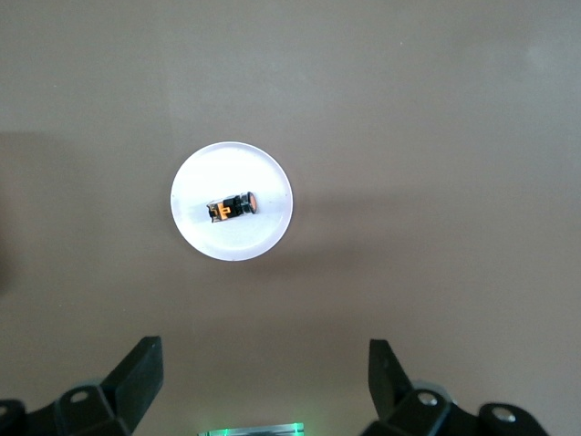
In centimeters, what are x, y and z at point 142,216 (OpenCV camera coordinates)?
(-23.3, -0.2, 55.7)

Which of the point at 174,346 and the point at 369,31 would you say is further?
the point at 174,346

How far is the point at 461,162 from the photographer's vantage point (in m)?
0.559

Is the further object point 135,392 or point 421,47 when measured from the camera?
point 421,47

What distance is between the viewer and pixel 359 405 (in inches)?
25.62

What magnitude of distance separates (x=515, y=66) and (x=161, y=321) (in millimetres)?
696

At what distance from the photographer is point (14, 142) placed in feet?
1.717

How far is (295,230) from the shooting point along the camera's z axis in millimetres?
572

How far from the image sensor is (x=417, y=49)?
0.519 metres

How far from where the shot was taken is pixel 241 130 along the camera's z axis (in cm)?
53.5

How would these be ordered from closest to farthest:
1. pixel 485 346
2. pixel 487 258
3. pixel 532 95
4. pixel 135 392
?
pixel 135 392, pixel 532 95, pixel 487 258, pixel 485 346

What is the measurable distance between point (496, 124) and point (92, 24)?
61.7cm

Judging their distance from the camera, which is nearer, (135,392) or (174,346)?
(135,392)

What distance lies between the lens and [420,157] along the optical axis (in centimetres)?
55.4

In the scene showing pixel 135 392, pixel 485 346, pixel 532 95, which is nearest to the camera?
pixel 135 392

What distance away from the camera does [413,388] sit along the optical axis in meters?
0.115

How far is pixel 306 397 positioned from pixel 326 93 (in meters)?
0.528

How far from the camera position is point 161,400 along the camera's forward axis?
631 mm

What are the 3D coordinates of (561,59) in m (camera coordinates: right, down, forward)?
(0.411, -0.240, 0.531)

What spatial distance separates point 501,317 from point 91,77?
30.53 inches

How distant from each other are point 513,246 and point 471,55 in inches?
12.61

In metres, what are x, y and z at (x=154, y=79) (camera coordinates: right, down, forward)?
(-0.198, -0.202, 0.513)

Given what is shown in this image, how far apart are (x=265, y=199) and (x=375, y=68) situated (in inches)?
10.05
